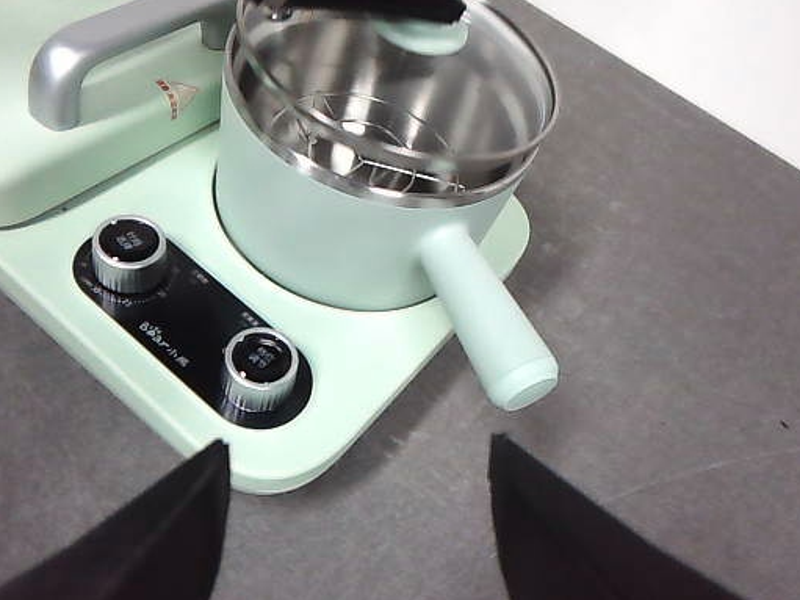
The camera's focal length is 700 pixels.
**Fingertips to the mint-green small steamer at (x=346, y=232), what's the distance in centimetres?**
The distance separating the mint-green small steamer at (x=346, y=232) from the fingertips is 20.2 cm.

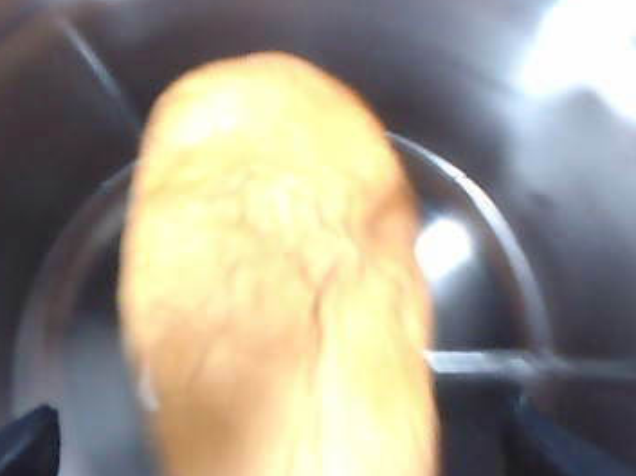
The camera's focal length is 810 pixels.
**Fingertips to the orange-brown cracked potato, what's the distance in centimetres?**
The distance separating the orange-brown cracked potato from the fingertips is 1.5 cm.

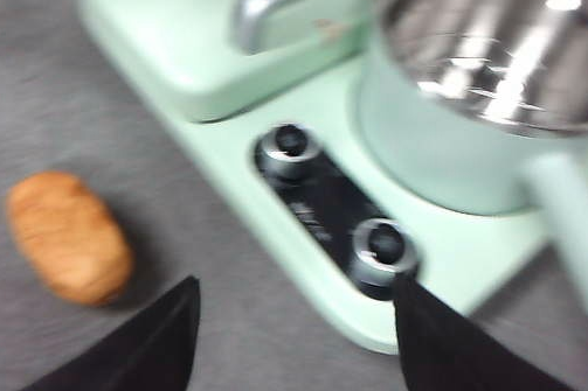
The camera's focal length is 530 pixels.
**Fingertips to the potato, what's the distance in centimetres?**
The distance separating the potato from the fingertips is 22.7 cm.

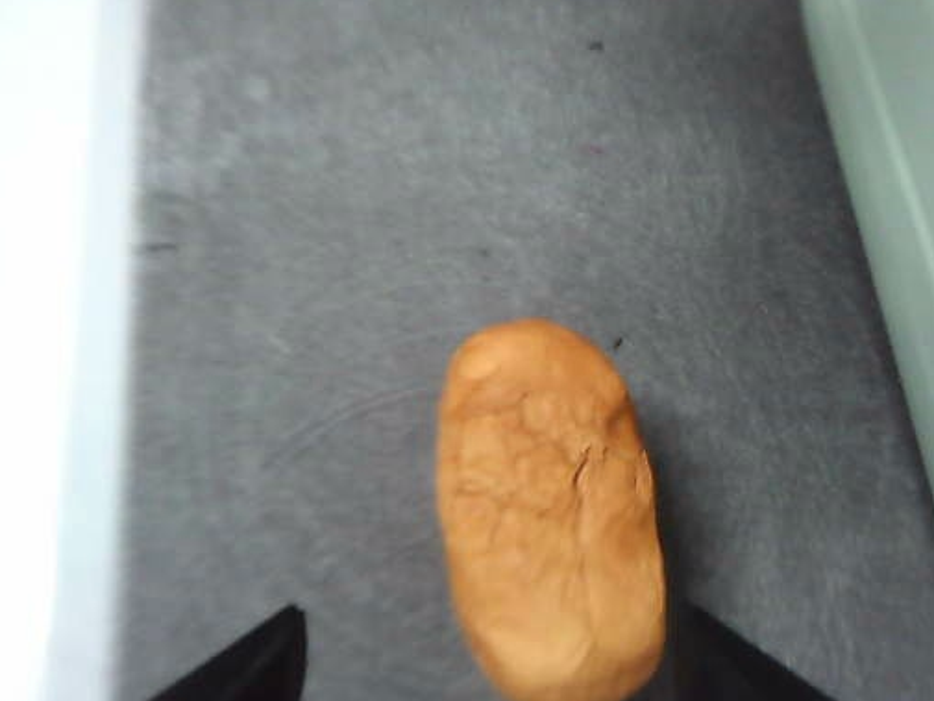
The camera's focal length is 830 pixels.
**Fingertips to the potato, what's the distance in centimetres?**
The distance separating the potato from the fingertips is 6.1 cm.

